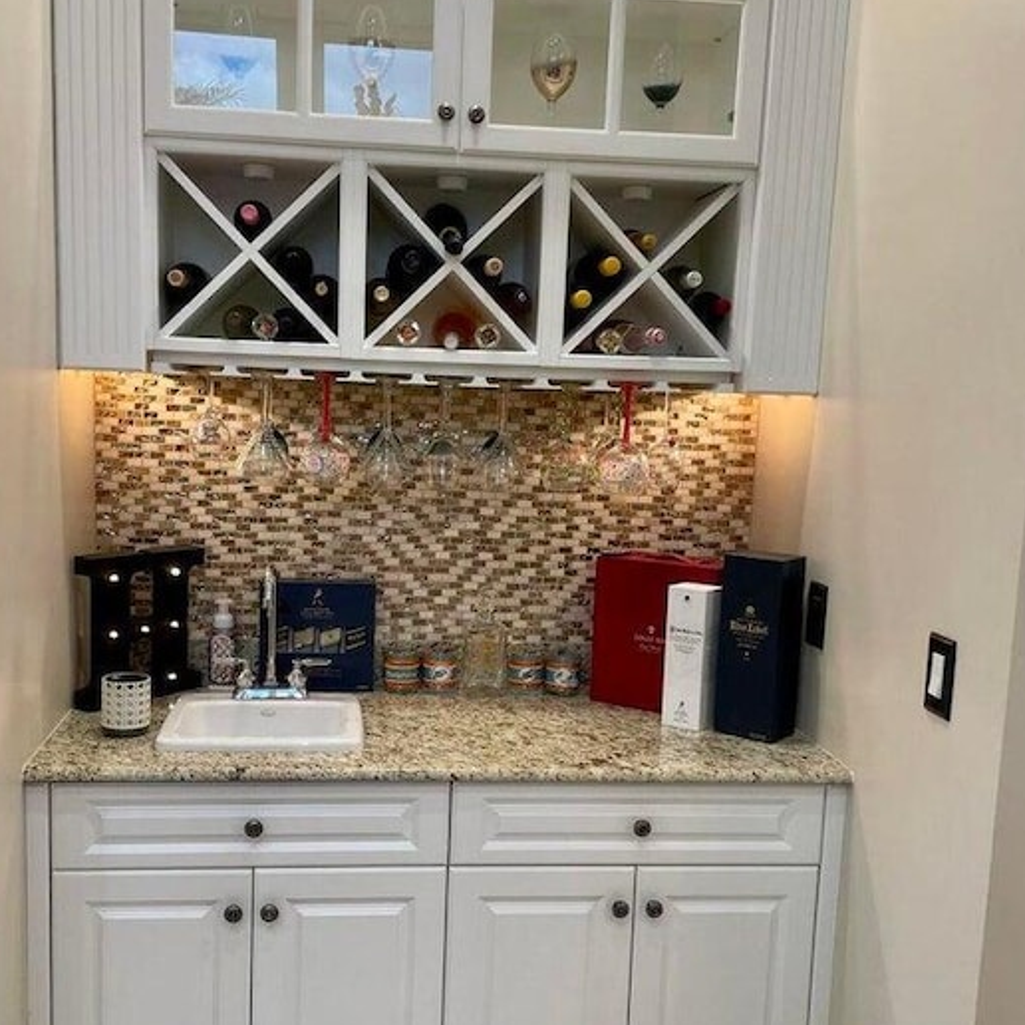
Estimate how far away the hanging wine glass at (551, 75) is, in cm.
243.0
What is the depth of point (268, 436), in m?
2.617
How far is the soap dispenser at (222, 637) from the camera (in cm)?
277.5
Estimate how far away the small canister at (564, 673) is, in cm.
285.5
